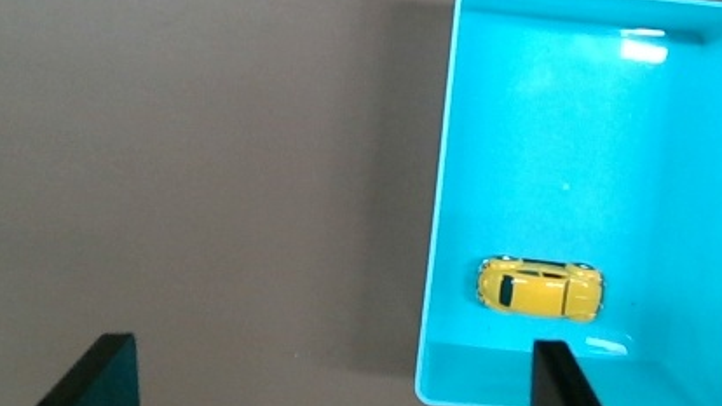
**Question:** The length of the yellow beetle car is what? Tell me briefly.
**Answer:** The estimate for the length of the yellow beetle car is 106 millimeters.

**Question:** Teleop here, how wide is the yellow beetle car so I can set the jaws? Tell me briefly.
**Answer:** A grasp on the yellow beetle car requires a jaw opening of about 43 millimeters.

